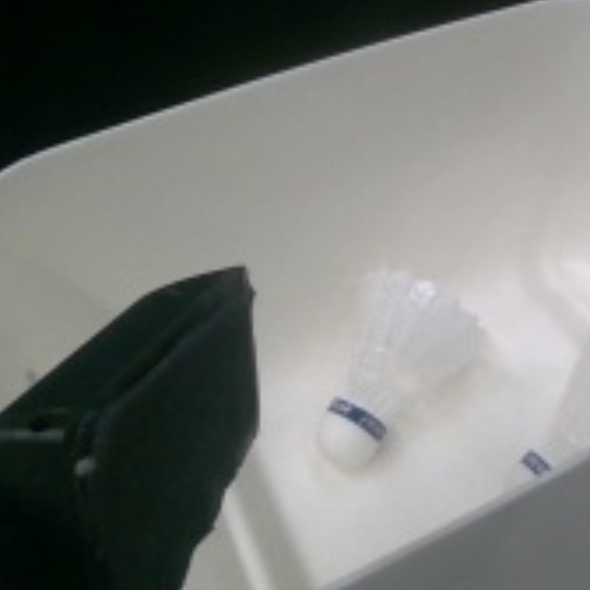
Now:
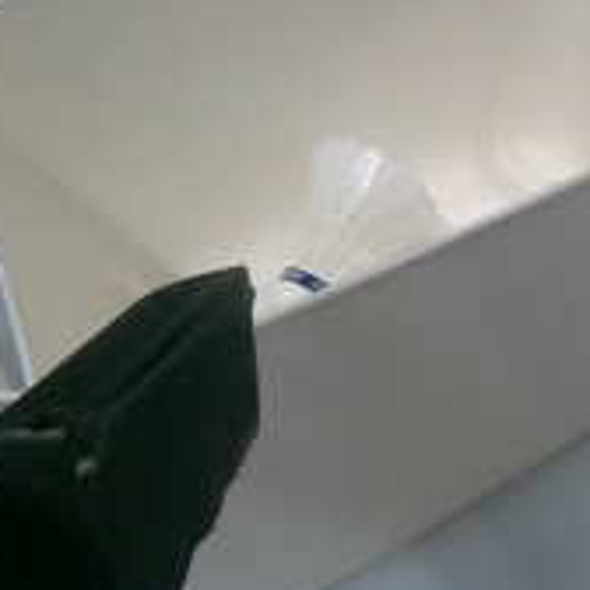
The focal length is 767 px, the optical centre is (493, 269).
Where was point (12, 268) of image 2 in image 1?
hidden
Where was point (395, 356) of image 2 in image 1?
[468, 579]
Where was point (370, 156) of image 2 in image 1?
[422, 288]
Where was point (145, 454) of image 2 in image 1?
on the gripper
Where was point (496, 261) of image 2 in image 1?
[576, 489]
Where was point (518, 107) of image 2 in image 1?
[567, 225]
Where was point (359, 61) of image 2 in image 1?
[414, 188]
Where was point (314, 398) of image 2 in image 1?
out of view
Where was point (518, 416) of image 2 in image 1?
out of view
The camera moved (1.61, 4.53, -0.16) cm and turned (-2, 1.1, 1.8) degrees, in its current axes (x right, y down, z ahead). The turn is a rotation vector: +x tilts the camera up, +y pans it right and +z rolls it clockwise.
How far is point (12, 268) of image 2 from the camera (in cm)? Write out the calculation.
Same point in image 1: hidden, so can't triangulate
Depth by eye: about 24.4 cm
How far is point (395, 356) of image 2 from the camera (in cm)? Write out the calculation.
Same point in image 1: (468, 579)
Lens distortion: small
Corrected for the turn = (468, 579) rotated by (2, -1.1, -1.8) degrees = (463, 549)
Shift in y = 549 - 356 = 193 px
Pixels from centre = 549 - 269 = 280 px
Depth = (focal length * move down - pixels from centre * move ahead) / shift = (767 * 4.53 - 280 * (-0.16)) / 193 = (3474.51 - (-44.8)) / 193 = 3519.31 / 193 = 18.2 cm
